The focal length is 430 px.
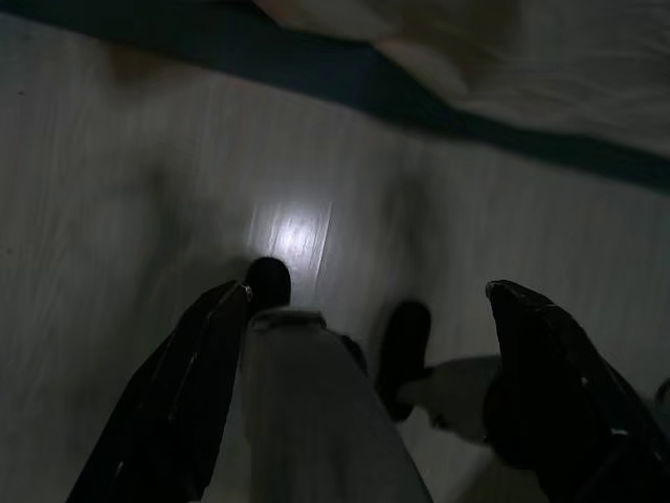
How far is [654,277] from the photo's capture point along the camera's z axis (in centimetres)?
81.9

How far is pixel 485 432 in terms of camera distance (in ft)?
1.173

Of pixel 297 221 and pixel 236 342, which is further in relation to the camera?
pixel 297 221

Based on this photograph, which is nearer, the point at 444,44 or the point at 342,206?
the point at 444,44

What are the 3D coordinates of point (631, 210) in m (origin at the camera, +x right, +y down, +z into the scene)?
(0.553, -0.076, 0.799)

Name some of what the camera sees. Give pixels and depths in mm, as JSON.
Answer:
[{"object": "pale floor", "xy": [157, 157], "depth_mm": 552}]

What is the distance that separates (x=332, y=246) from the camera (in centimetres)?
61.7

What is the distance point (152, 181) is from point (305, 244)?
218mm

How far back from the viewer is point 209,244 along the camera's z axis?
0.575 metres

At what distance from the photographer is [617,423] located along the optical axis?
0.216 ft

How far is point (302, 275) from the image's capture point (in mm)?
610

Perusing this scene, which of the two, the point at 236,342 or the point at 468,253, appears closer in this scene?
the point at 236,342

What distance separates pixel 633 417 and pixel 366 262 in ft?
1.852

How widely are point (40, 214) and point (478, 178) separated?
610 mm

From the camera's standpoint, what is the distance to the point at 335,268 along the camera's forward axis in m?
0.621

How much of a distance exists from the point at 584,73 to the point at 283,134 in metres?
0.364

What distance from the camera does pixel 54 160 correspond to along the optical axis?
0.527 meters

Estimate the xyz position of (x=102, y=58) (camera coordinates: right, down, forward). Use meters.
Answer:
(-0.299, -0.243, 0.535)
